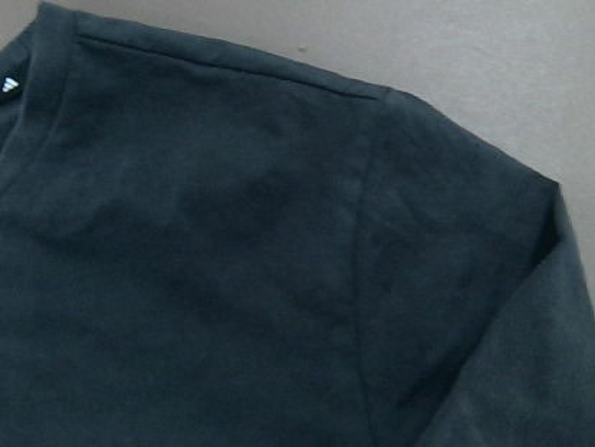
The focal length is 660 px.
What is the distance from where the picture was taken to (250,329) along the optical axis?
23.1cm

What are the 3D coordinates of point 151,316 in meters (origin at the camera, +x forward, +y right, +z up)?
(0.235, -0.052, -0.034)

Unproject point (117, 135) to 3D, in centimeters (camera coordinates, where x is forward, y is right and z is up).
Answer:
(26.0, -7.1, 3.4)

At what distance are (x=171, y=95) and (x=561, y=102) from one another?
148 millimetres

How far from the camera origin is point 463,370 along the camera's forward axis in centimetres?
21.6

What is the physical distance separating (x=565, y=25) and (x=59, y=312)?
0.725 ft

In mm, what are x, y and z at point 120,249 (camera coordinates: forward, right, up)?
(244, -66, -10)

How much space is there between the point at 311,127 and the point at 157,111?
0.06 m

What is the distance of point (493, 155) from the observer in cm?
24.5

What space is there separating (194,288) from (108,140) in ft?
0.23

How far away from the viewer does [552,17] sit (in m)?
0.27

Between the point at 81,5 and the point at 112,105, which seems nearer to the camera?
the point at 112,105

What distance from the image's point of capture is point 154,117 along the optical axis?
0.26 metres

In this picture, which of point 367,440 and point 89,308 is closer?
point 367,440

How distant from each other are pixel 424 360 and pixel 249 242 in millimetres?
74

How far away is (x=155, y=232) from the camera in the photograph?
244mm

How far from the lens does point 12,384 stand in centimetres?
23.2

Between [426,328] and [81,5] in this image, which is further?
[81,5]

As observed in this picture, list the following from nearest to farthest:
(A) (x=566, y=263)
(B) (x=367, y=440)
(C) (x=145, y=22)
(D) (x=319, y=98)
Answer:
(B) (x=367, y=440) → (A) (x=566, y=263) → (D) (x=319, y=98) → (C) (x=145, y=22)

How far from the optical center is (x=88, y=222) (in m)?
0.25

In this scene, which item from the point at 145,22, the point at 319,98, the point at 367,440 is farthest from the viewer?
the point at 145,22

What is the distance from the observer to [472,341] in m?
0.22

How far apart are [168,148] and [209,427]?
105mm
